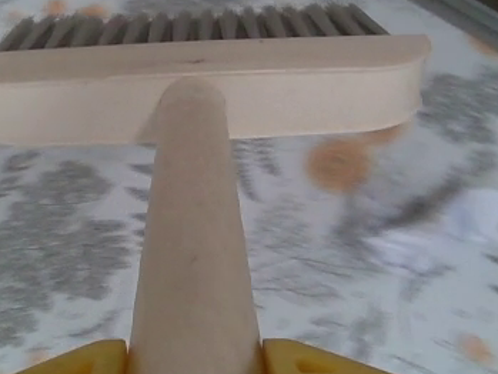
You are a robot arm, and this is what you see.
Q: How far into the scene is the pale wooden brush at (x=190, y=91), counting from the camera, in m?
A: 0.159 m
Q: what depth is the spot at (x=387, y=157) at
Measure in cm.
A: 36.6 cm
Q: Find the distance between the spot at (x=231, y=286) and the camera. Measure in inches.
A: 3.8 in
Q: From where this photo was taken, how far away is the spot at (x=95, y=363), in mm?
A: 83 mm
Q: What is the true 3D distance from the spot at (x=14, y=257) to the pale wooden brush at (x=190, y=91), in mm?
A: 265 mm
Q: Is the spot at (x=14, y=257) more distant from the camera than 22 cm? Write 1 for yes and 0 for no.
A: 1
